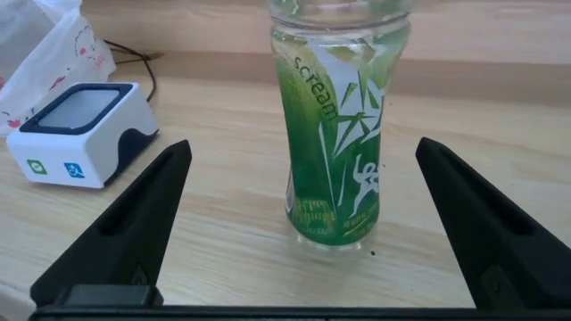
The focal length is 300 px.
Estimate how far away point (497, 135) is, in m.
0.31
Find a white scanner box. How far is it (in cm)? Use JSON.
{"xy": [80, 134], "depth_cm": 28.5}
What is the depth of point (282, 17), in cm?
13.3
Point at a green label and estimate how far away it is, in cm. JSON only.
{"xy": [339, 134], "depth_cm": 15.5}
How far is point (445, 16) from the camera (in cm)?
42.9
